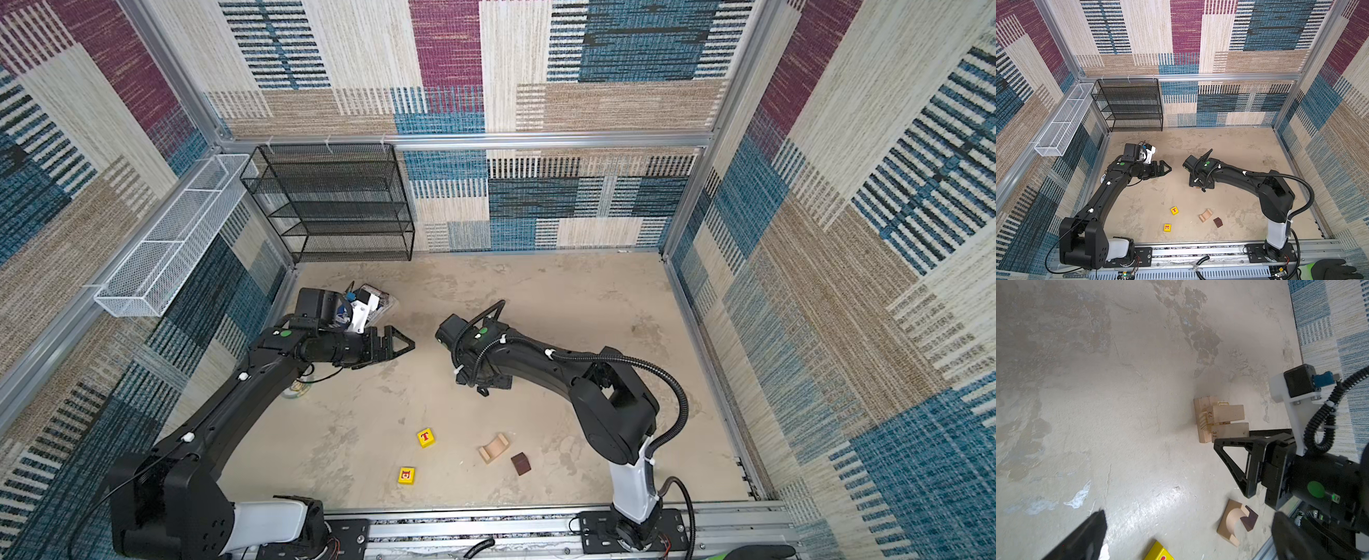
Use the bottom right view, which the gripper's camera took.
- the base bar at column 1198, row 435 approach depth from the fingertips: 20 centimeters
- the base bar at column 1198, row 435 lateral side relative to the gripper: right
